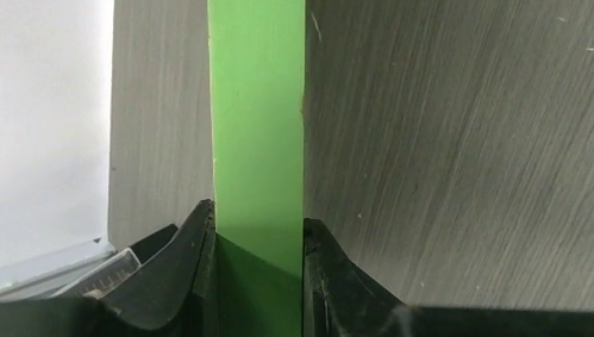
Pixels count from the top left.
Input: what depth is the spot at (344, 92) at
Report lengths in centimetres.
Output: 41.4
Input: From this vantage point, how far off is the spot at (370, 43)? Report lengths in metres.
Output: 0.385
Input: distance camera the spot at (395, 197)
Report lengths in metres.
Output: 0.403
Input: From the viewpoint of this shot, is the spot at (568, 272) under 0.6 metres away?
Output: Yep
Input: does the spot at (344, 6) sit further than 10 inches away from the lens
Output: Yep
